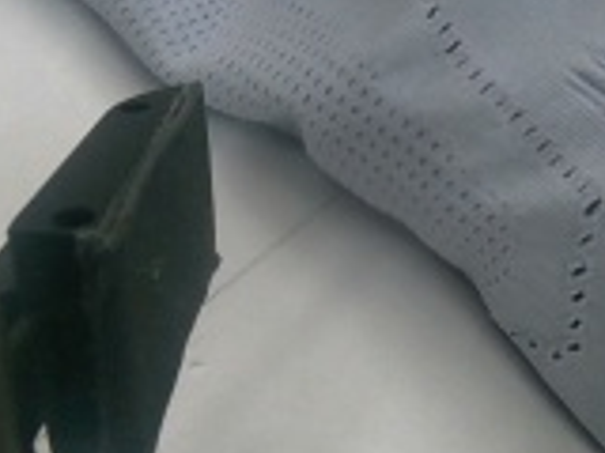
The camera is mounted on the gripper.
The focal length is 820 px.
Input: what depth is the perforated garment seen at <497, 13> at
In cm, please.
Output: 16.7 centimetres.
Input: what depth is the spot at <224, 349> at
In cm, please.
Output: 16.8 centimetres.
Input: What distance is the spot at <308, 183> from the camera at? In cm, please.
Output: 19.3 centimetres.
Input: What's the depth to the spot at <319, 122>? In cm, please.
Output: 17.8 centimetres.
